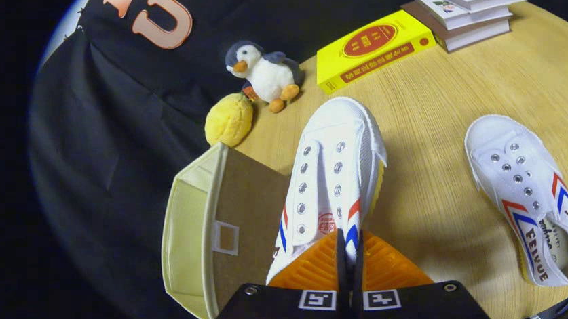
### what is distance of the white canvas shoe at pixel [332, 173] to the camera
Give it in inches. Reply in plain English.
The camera is separated from the white canvas shoe at pixel [332, 173] by 6.2 inches.

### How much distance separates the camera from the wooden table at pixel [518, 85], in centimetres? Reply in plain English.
The wooden table at pixel [518, 85] appears at a camera distance of 15.8 centimetres.

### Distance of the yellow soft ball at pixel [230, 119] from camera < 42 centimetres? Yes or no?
no

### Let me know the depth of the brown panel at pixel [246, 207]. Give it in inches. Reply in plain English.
The distance between the lens and the brown panel at pixel [246, 207] is 10.3 inches.

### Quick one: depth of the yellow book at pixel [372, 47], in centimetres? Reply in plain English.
The distance from the camera to the yellow book at pixel [372, 47] is 37.2 centimetres.

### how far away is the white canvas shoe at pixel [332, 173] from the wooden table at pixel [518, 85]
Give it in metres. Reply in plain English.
From the wooden table at pixel [518, 85] to the white canvas shoe at pixel [332, 173] it is 0.305 metres.

